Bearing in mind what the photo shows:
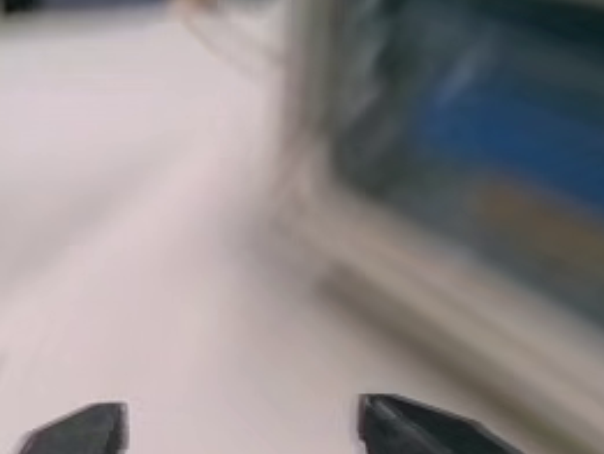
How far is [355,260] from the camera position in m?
0.325

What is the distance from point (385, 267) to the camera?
0.315m

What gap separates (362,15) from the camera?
0.343 m

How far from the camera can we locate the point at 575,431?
0.899 ft

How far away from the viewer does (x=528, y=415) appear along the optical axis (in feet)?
0.944
